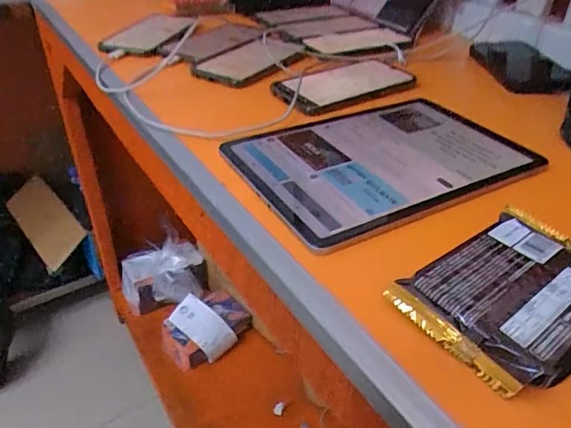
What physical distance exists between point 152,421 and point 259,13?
93.3 cm

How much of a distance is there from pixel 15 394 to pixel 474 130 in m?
1.194

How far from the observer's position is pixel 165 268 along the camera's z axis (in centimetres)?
110.5

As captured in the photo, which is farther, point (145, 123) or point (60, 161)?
point (60, 161)

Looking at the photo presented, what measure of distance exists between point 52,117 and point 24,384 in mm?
650

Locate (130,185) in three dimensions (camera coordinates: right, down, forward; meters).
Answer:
(-0.333, -0.062, 1.010)

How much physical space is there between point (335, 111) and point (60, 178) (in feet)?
3.692

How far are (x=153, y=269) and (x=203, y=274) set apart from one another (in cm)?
12.2

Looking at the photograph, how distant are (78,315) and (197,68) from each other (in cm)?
91.2

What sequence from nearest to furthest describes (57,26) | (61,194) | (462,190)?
(462,190)
(57,26)
(61,194)

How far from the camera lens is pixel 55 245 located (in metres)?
1.244

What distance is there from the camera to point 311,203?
339 millimetres

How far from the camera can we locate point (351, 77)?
1.786 ft

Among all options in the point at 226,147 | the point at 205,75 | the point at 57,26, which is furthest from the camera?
the point at 57,26

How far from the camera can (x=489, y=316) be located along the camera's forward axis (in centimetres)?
24.9

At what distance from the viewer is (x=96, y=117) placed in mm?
876

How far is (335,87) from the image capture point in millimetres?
521

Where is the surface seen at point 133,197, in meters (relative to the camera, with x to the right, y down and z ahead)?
(-0.334, -0.035, 1.033)

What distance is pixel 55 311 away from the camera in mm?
1234

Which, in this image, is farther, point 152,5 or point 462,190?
point 152,5

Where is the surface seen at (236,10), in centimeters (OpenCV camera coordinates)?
(-7.7, -31.8, 73.1)

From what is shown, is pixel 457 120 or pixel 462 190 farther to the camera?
pixel 457 120

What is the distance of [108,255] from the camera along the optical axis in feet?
3.878
